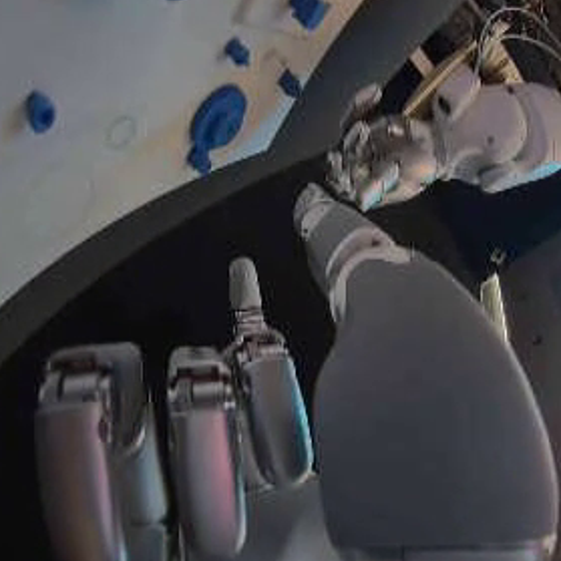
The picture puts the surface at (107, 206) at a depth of 21 centimeters.
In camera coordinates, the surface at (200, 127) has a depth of 23 centimeters.
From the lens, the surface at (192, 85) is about 20 centimeters away.
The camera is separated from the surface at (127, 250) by 31 centimeters.
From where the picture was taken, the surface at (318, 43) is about 27 centimeters away.
